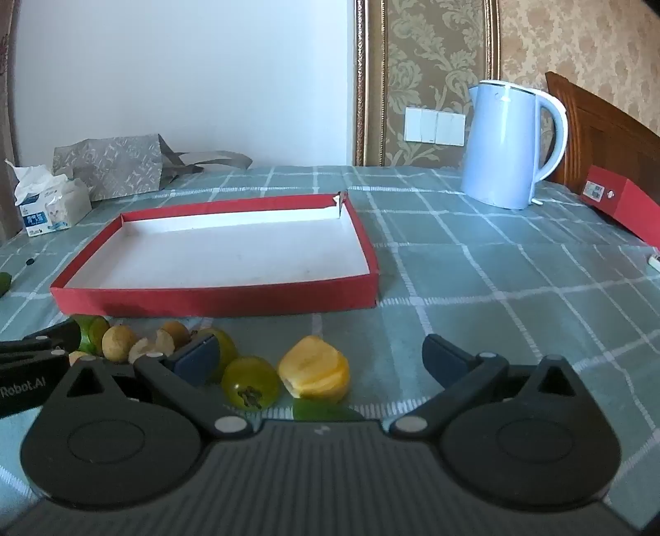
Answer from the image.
Report the depth value at the point at column 186, row 15.
586 millimeters
Does the point at column 423, row 202 lie beyond 300 millimeters of the camera? (yes/no)
yes
How far away from the viewer does the point at column 267, row 157 sit?
817 millimeters
Can you measure the point at column 382, row 43 to the point at column 186, row 15?
544 millimeters
What's the z-distance of the point at column 180, row 382 from the camera?
71 millimeters
How far is the point at column 267, row 157 from the point at column 423, row 202?
501 millimeters
Say how far the point at column 331, row 412 is from the point at column 397, row 287.
162 millimeters
Quick one: the point at column 331, row 412 nearer the lens than the point at column 382, row 43? (yes/no)
yes
